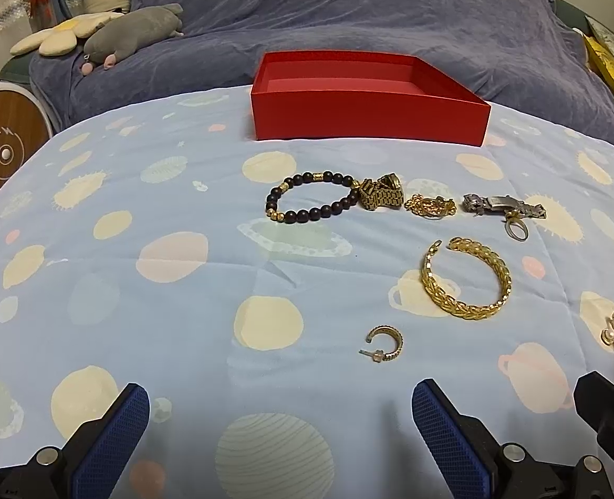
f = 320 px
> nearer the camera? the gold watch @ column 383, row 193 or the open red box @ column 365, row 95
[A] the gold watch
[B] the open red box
A
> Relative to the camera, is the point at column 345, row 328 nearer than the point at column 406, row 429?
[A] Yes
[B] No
B
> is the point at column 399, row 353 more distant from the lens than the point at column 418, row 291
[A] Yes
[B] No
B
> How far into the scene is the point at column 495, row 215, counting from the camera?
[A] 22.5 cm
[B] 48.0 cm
A
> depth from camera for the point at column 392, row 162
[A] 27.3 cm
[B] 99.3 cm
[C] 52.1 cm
A
